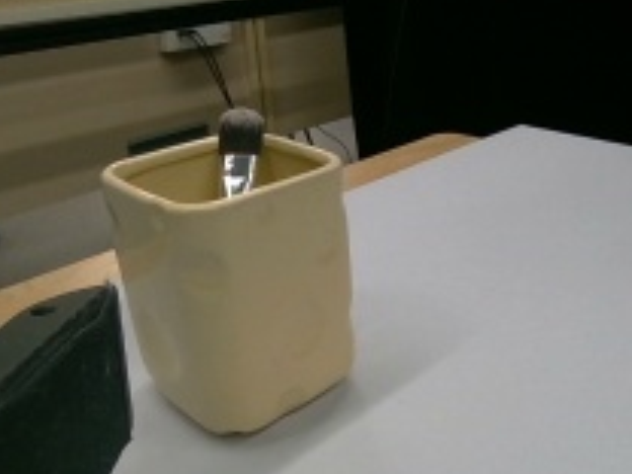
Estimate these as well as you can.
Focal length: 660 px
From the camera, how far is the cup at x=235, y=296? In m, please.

0.253 m

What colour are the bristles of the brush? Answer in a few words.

Dark greyish brown

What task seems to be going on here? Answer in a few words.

Possibly picking or placing a brush

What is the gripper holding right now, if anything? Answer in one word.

Nothing

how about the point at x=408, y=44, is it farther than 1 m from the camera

yes

